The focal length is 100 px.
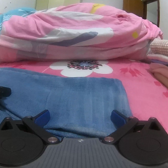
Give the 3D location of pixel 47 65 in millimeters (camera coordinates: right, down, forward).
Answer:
(-148, -77, 372)

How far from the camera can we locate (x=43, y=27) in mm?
304

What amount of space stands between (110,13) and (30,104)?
599 mm

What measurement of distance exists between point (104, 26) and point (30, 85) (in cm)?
41.0

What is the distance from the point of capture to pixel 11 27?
306 mm

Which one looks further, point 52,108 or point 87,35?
point 87,35

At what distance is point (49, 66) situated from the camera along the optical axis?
0.363 m

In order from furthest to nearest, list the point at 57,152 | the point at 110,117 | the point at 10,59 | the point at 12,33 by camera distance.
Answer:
the point at 10,59 > the point at 12,33 > the point at 110,117 > the point at 57,152

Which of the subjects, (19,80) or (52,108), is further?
(19,80)

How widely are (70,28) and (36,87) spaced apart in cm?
31.3

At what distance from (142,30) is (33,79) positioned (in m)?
0.654

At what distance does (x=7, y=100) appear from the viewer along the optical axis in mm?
147

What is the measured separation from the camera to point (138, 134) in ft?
0.176

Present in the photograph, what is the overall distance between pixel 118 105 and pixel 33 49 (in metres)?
0.371

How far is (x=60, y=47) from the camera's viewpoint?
0.354 m

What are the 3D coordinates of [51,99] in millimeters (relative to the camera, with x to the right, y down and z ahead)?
(-61, 28, 172)

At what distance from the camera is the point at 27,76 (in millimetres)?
225

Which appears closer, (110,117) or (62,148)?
(62,148)

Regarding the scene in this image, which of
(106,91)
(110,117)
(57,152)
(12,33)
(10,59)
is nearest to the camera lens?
(57,152)

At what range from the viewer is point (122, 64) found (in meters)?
0.450

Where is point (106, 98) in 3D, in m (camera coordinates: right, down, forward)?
(0.041, 0.027, 0.176)

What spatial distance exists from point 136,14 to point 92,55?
2.506 meters

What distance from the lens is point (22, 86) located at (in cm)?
19.4
